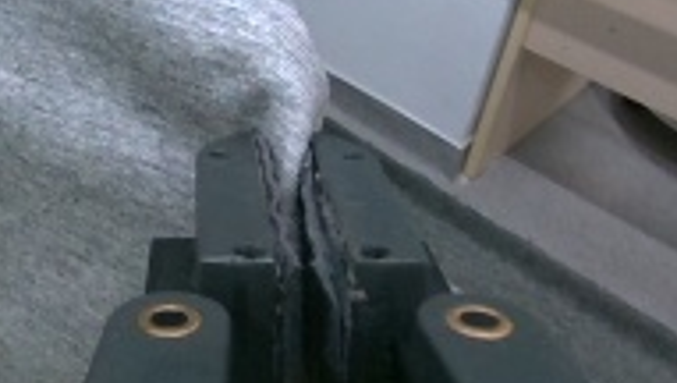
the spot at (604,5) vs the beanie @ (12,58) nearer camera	The beanie @ (12,58)
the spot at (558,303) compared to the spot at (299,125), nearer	The spot at (299,125)
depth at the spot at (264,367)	0.08 metres
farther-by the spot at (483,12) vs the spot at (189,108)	1.32 metres
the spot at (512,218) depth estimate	1.58 metres
